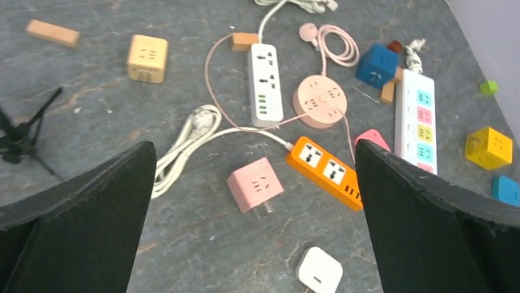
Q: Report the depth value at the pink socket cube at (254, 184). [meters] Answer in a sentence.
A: The pink socket cube at (254, 184) has a depth from the camera of 0.512 m.
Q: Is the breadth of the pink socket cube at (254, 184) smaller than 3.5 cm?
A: nope
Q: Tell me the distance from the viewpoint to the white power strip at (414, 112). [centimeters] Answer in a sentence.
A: Looking through the camera, the white power strip at (414, 112) is about 70.2 cm away.
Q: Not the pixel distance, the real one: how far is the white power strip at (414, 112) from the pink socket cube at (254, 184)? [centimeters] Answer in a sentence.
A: A straight line from the white power strip at (414, 112) to the pink socket cube at (254, 184) would be 38.8 cm long.
